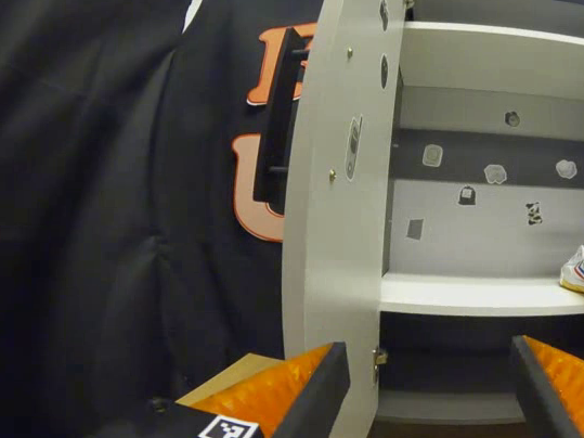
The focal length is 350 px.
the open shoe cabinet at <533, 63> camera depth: 16.7 inches
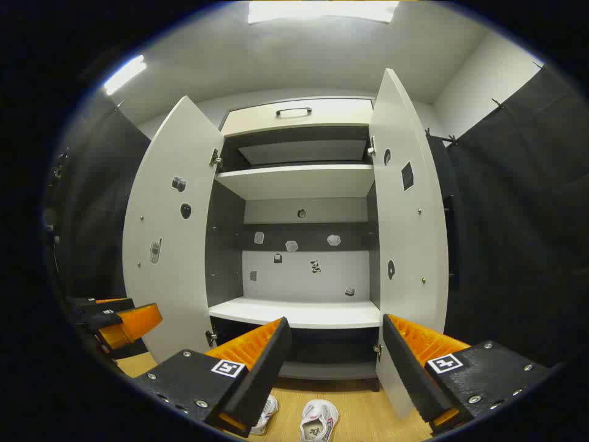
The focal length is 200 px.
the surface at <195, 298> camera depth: 17.4 inches
